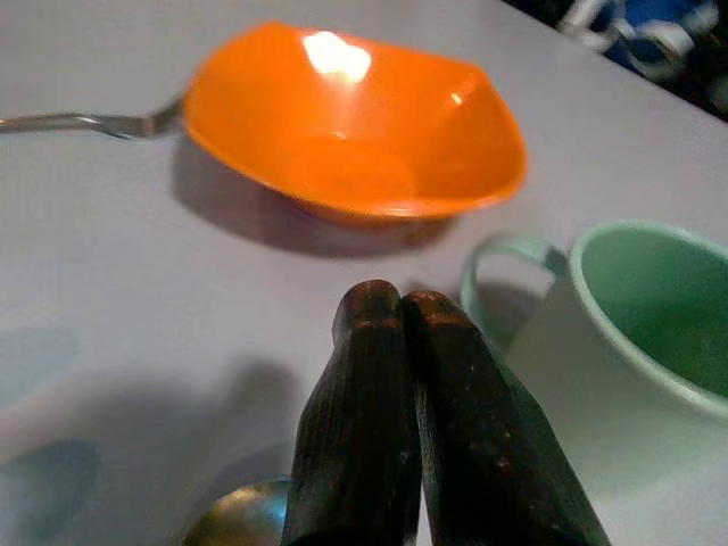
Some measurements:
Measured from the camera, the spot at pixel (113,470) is 16.4 cm away.
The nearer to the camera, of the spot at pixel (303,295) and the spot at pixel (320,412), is the spot at pixel (320,412).
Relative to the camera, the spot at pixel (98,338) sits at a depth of 19.6 cm.
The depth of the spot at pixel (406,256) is 26.2 cm.
